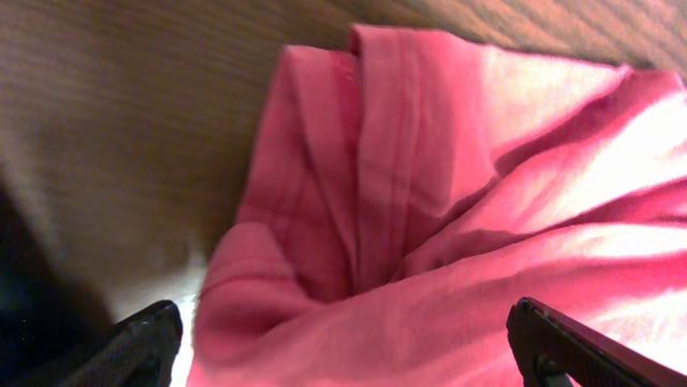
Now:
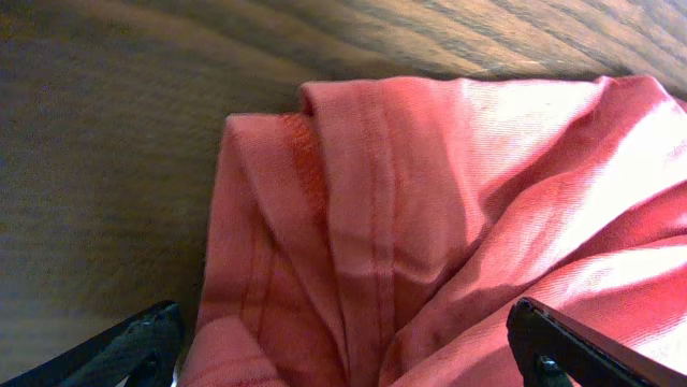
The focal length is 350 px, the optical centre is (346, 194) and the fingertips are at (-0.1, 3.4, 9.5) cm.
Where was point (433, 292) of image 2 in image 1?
[440, 227]
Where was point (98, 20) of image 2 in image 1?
out of view
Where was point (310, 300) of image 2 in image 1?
[333, 218]
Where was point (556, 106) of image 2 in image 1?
[575, 85]
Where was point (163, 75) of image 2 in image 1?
[239, 6]
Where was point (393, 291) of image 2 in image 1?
[405, 220]
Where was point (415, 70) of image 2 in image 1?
[451, 30]
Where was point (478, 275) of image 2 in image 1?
[482, 218]
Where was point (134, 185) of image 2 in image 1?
[206, 96]
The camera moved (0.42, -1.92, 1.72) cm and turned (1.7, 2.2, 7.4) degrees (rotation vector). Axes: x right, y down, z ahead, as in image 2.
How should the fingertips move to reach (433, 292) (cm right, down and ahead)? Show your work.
In image 1: (440, 227)
Lens distortion: small
Corrected for the turn = (440, 227) rotated by (-1.7, -2.2, -7.4) degrees = (430, 226)
Disparity in y = 226 - 292 = -66 px
Pixels from centre = 226 - 194 = 32 px
Depth = (focal length * move down - pixels from centre * move ahead) / disparity = (350 * (-1.92) - 32 * 1.72) / (-66) = (-672 - 55.04) / (-66) = -727.04 / (-66) = 11.0 cm
Right of the camera = (x - centre x) * depth / focal length = (433 - 346) * 11.0 / 350 = 2.7 cm
Down from the camera = (y - centre y) * depth / focal length = (292 - 194) * 11.0 / 350 = 3.1 cm
From the fingertips = (right, down, depth) - fingertips = (2.7, 3.1, 11.0) - (-0.1, 3.4, 9.5) = (2.8, -0.3, 1.5) cm
Between the fingers? maybe
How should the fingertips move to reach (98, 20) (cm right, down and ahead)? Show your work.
In image 1: out of view, so can't triangulate
Depth ~ 8.6 cm
Right of the camera = (x - centre x) * depth / focal length = (98 - 346) * 8.6 / 350 = -6.1 cm
Down from the camera = (y - centre y) * depth / focal length = (20 - 194) * 8.6 / 350 = -4.3 cm
From the fingertips = (right, down, depth) - fingertips = (-6.1, -4.3, 8.6) - (-0.1, 3.4, 9.5) = (-6.0, -7.7, -0.9) cm
Between the fingers? no
